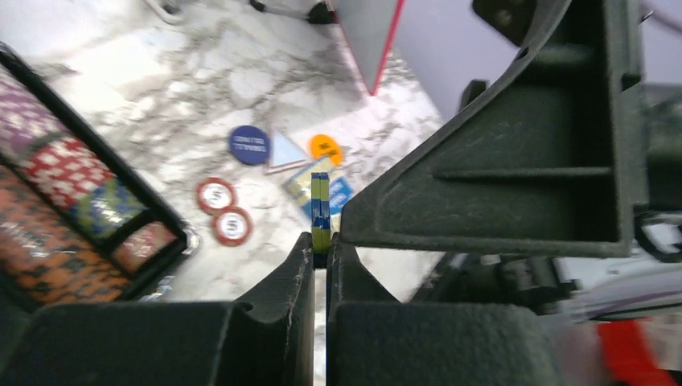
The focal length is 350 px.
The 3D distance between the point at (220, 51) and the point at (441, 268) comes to 16 in.
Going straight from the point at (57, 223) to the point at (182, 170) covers 5 in.
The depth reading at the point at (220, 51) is 16 in.
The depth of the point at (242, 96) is 16 in.
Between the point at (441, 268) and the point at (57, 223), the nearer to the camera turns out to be the point at (57, 223).
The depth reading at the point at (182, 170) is 13 in.
